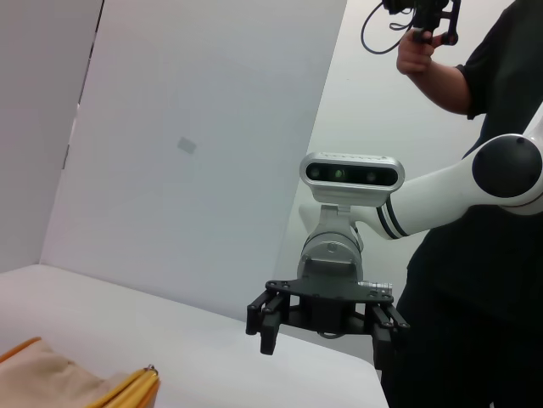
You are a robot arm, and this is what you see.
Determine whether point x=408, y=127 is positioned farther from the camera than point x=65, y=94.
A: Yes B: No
A: Yes
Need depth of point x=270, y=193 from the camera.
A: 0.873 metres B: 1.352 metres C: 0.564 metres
A: 0.873 metres
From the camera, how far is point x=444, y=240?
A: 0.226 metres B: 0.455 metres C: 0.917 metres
C: 0.917 metres
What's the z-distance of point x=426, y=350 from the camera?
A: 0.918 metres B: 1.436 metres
A: 0.918 metres
